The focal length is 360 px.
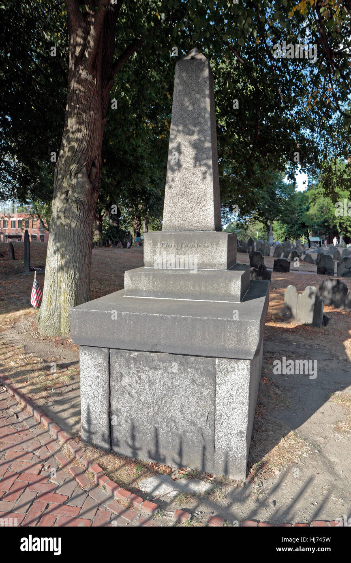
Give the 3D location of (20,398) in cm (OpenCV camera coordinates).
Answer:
(-197, 149, 459)

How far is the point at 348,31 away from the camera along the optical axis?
8172 millimetres

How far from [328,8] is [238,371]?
26.4 ft

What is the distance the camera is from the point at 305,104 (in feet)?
36.0

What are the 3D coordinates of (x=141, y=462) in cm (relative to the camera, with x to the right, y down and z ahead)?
(-34, 180, 356)

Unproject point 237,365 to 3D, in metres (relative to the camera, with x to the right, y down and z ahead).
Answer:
(0.55, 0.75, 3.21)

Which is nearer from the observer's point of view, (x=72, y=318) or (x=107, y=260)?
(x=72, y=318)

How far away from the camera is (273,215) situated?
40125 mm

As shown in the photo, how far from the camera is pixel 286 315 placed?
9.38m

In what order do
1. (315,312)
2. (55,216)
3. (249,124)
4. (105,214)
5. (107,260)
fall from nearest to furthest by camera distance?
(55,216)
(315,312)
(249,124)
(107,260)
(105,214)

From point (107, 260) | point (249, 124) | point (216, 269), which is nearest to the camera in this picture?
point (216, 269)

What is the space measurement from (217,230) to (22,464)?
349 centimetres

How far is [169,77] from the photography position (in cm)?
973

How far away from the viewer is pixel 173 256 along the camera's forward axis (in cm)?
446

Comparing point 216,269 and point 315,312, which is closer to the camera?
point 216,269

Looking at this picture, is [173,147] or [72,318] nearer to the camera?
[72,318]

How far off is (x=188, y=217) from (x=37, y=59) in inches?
347

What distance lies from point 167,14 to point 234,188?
18.2 ft

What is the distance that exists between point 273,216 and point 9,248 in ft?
100

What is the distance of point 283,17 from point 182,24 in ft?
5.70

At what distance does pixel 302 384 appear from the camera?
570 cm

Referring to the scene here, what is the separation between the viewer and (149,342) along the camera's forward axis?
3.34 m

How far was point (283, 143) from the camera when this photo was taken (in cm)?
1048
